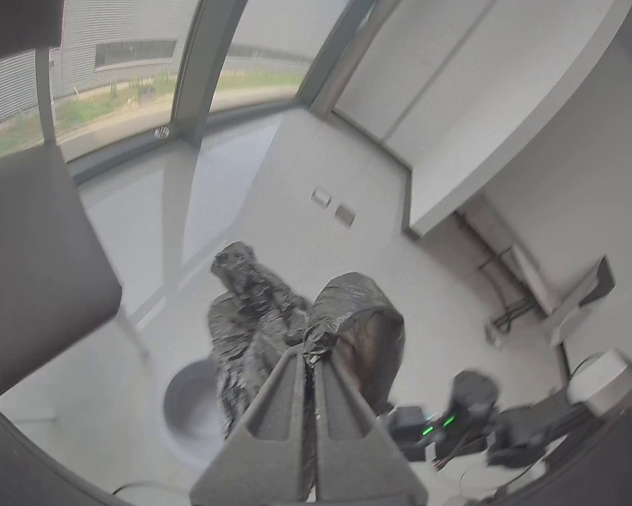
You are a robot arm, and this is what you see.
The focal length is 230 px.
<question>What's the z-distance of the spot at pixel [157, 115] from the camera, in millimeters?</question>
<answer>The depth is 817mm.</answer>
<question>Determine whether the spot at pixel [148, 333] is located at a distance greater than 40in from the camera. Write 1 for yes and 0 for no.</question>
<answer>0</answer>
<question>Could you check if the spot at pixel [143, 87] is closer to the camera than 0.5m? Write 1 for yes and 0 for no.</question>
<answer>0</answer>
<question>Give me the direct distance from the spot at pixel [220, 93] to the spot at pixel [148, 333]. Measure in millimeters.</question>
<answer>It's about 1261mm.</answer>
